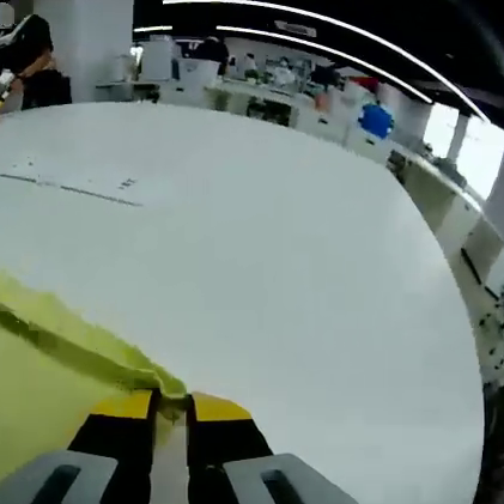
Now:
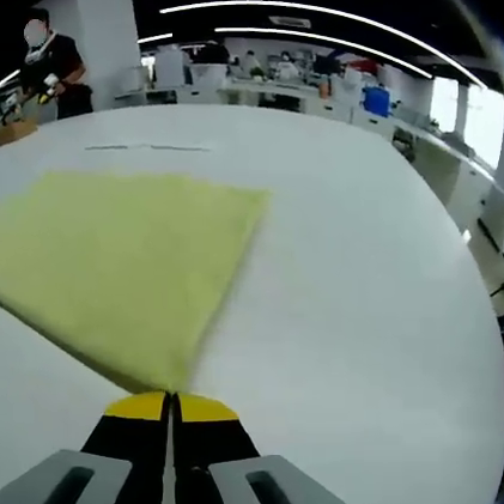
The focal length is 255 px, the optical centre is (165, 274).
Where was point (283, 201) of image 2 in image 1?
hidden
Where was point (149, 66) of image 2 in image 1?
[136, 56]
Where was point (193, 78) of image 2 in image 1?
[180, 73]
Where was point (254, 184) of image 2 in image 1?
[187, 342]
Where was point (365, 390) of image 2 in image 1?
out of view
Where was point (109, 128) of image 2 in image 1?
[47, 138]
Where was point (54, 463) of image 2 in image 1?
on the gripper
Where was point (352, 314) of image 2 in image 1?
out of view
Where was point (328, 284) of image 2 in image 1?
out of view
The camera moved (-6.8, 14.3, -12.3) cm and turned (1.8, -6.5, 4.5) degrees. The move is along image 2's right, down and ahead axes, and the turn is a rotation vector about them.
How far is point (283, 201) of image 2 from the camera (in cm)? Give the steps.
In image 1: hidden, so can't triangulate
Depth by eye: about 22.8 cm
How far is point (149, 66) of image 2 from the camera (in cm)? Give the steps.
In image 1: (136, 56)
Lens distortion: too large to triangulate
Depth by eye: about 201.3 cm
